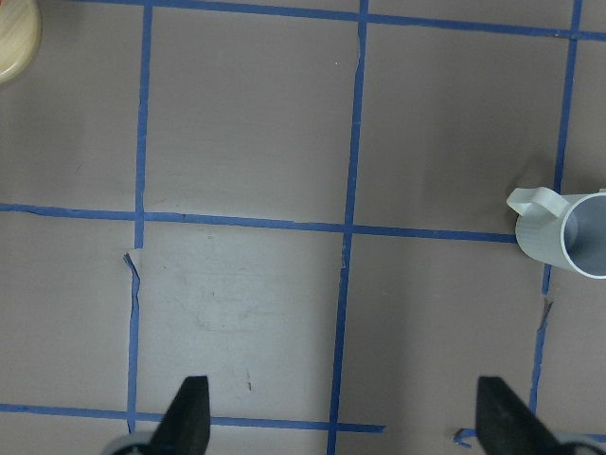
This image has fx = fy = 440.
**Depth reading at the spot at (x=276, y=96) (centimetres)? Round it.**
The spot at (x=276, y=96) sits about 50 cm away.

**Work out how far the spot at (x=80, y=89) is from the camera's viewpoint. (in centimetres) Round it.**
Depth: 50 cm.

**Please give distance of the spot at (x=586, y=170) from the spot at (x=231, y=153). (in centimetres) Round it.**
Roughly 42 cm in a straight line.

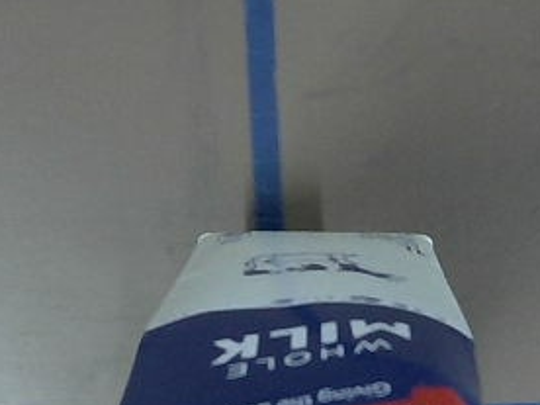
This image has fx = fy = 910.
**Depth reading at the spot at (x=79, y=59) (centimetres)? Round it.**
The spot at (x=79, y=59) sits about 32 cm away.

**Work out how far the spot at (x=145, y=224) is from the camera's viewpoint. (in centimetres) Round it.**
Depth: 33 cm.

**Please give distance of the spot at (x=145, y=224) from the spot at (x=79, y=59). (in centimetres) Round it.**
Roughly 6 cm in a straight line.

